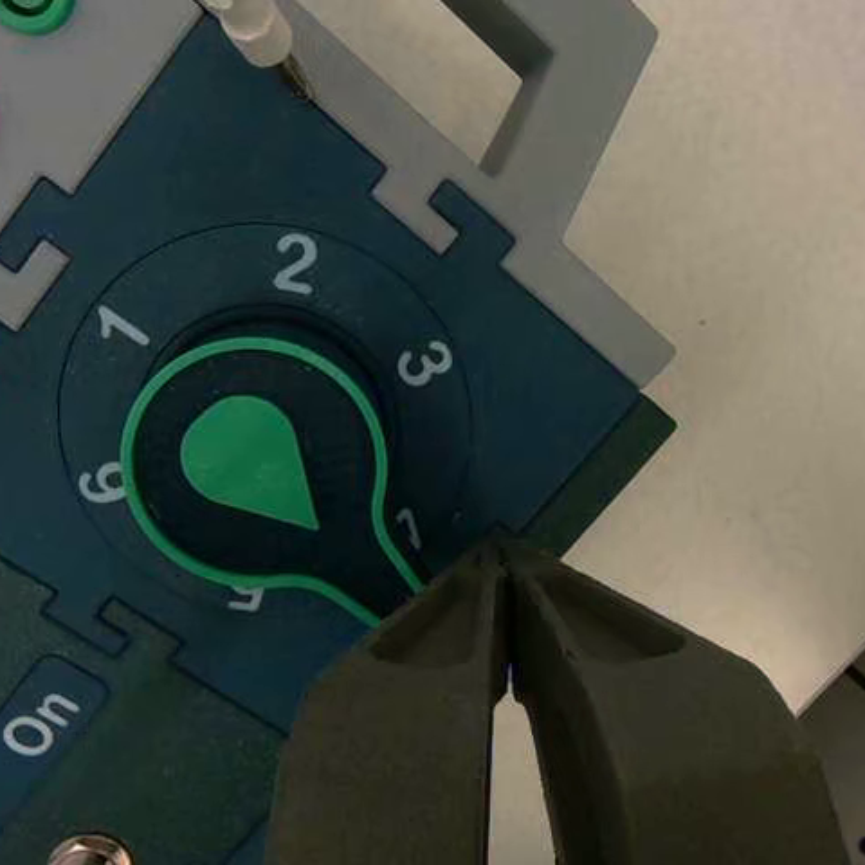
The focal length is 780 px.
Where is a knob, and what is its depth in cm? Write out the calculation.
Position in the image: (251, 465)
Edges: (133, 517), (388, 458)
Size in the image = sqrt((388 - 133)**2 + (517 - 458)**2) = 262 px
Physical size ~ 4.2 cm
Distance = focal length * physical size / size in the image = 780 * 4.2 / 262 = 12.5 cm
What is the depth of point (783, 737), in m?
0.072
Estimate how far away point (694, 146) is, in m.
0.226
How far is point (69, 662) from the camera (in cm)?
15.3
